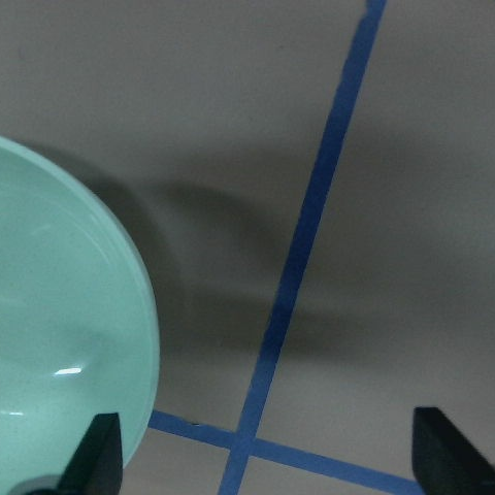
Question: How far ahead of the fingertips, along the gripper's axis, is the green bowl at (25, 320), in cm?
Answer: 6.1 cm

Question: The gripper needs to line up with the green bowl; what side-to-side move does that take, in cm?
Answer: left: 10.5 cm

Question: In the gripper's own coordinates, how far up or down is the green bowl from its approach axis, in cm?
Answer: up: 1.8 cm

